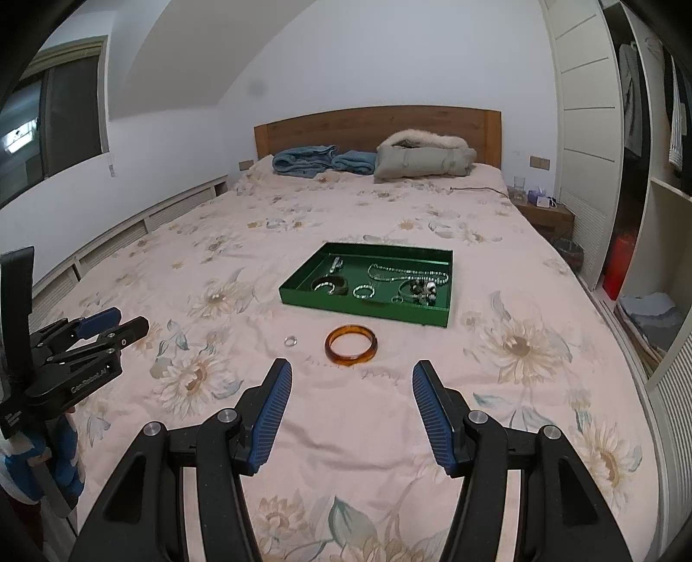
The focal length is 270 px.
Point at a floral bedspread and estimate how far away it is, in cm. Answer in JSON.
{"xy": [351, 484], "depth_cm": 21.7}
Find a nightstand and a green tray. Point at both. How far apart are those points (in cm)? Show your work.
Nightstand: at (553, 223), depth ≈ 124.9 cm
Green tray: at (357, 256), depth ≈ 62.8 cm
Gap across the image ≈ 127.0 cm
Depth gap = 124.9 − 62.8 = 62.1 cm
Distance = √(gap across the image² + depth gap²) = √(127.0² + 62.1²) = 141.4 cm
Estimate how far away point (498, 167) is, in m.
1.47
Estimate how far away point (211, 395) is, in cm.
31.5
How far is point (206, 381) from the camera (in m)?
0.34
